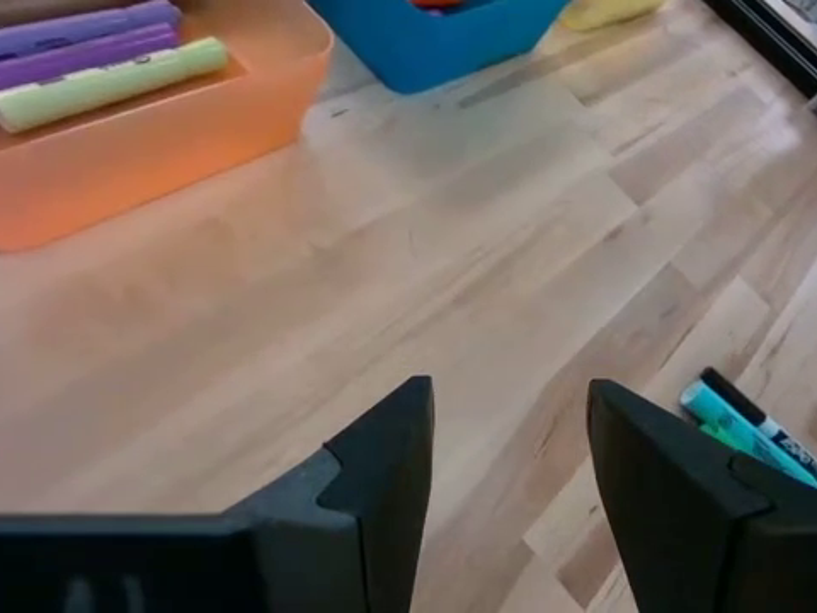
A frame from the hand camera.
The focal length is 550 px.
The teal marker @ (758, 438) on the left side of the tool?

No

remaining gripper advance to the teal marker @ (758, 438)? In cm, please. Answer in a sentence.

Looking down the gripper's axis, the fingertips are behind the teal marker @ (758, 438) by 18.6 centimeters.

